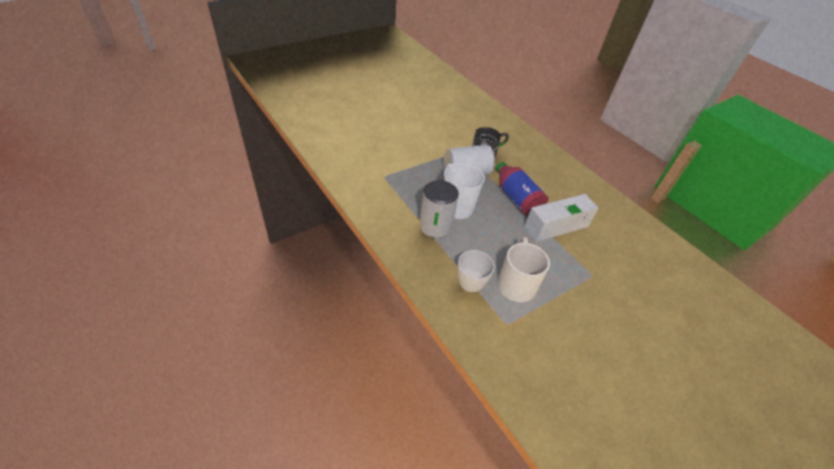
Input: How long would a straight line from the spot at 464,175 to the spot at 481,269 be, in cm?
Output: 24.0
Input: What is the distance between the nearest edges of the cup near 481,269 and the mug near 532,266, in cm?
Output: 1.9
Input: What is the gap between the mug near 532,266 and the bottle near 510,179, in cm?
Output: 11.3
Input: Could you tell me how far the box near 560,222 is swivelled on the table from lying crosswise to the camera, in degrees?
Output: 23
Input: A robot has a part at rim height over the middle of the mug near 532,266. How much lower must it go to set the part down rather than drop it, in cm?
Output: 8.4
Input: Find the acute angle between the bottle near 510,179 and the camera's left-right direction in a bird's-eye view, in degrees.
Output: 64
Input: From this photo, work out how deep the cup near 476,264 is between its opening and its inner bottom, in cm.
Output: 5.1
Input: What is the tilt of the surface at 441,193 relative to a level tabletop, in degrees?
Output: 0
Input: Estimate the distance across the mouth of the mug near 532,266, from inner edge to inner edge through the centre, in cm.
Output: 7.5
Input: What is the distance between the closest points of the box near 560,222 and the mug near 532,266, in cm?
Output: 6.4
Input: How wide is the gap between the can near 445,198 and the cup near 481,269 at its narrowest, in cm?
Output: 9.1
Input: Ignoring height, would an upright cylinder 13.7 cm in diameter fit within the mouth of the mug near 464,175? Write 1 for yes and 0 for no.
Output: 0
